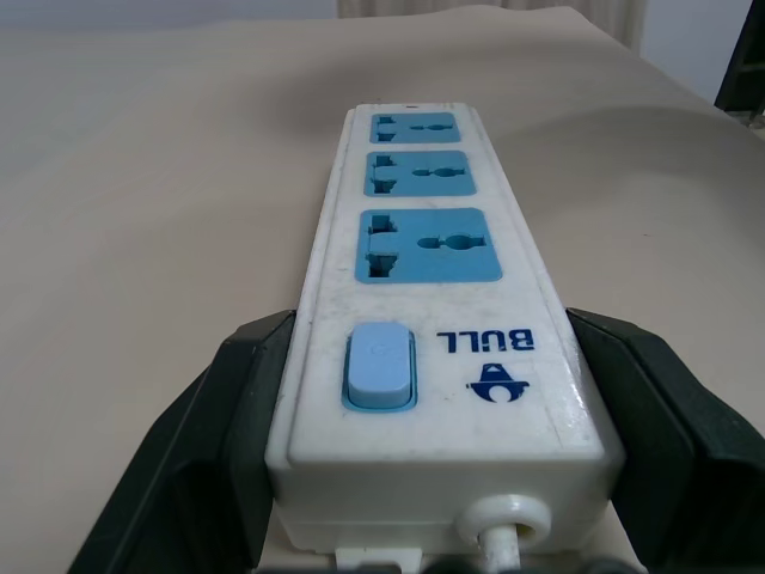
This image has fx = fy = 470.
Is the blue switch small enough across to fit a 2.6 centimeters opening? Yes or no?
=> Yes.
